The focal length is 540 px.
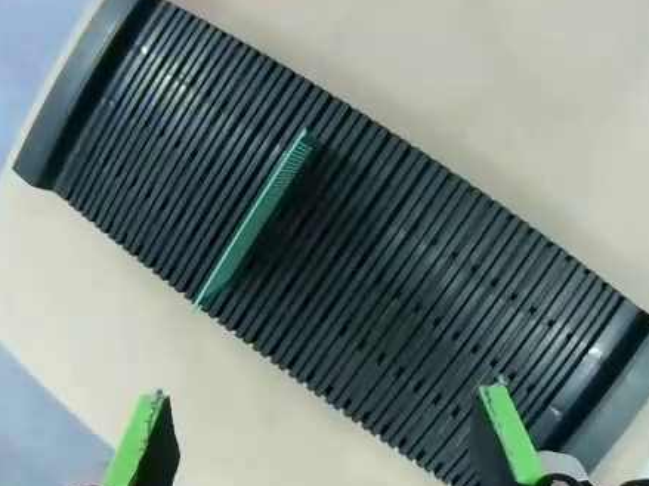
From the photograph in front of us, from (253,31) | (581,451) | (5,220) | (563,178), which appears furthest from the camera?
(5,220)

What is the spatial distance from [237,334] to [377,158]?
0.16 meters

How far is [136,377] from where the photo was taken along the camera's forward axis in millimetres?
402

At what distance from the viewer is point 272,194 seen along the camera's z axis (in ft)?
1.11

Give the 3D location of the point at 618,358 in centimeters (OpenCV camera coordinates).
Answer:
(19.3, 7.5, 31.0)

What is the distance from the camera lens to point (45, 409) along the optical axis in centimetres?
147.3

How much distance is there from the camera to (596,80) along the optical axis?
0.34m

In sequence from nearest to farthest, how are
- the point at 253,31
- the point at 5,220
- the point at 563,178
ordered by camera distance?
the point at 563,178
the point at 253,31
the point at 5,220

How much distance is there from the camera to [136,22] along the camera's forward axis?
368mm

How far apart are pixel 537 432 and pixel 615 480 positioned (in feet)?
0.32

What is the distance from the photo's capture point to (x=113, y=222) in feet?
1.28

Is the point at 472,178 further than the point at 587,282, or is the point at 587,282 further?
the point at 472,178

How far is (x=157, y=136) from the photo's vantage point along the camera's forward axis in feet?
1.24

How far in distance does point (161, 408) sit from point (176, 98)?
29.6 centimetres

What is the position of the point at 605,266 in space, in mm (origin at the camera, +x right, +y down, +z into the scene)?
(197, 16, 341)

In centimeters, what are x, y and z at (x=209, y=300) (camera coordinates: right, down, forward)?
(-8.1, 4.0, 37.0)

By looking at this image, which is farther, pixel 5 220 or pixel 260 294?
pixel 5 220

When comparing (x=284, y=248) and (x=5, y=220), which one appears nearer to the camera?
(x=284, y=248)

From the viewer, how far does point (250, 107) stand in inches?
14.36

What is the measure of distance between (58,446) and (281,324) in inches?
58.66

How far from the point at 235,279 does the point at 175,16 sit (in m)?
0.20

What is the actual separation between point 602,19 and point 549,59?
57 millimetres

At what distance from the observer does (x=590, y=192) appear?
1.123 feet
